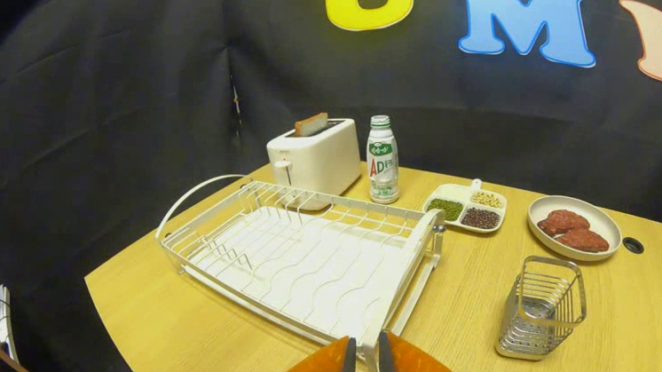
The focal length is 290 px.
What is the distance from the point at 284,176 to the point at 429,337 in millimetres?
408

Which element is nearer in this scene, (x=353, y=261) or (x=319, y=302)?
(x=319, y=302)

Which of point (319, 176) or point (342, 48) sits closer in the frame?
point (319, 176)

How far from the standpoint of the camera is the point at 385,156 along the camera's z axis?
549 millimetres

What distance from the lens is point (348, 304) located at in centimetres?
34.0

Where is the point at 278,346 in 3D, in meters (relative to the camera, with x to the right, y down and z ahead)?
(-0.071, 0.216, 0.295)

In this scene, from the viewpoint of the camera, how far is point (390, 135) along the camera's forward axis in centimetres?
54.1

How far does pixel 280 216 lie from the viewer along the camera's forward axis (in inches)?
22.42

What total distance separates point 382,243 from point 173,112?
33.46 inches

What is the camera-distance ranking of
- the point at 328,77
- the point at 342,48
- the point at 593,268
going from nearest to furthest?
the point at 593,268 < the point at 342,48 < the point at 328,77

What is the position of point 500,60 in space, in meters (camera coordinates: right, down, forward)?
(0.383, -0.365, 0.554)

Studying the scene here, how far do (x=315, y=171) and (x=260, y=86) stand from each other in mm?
588

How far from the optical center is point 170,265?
49.0 cm

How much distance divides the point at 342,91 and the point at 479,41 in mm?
413

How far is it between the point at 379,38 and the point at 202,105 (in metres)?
0.640

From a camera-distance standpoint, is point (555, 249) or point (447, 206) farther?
point (447, 206)

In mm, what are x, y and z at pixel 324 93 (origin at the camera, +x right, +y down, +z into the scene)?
(-27, -321, 842)

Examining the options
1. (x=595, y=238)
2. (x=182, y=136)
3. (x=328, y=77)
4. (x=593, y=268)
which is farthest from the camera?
(x=182, y=136)

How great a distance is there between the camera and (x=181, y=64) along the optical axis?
2.681ft

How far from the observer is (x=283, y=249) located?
0.470 m

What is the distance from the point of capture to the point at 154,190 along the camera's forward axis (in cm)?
87.4

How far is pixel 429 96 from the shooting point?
0.691 m

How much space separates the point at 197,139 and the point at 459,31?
0.901 meters
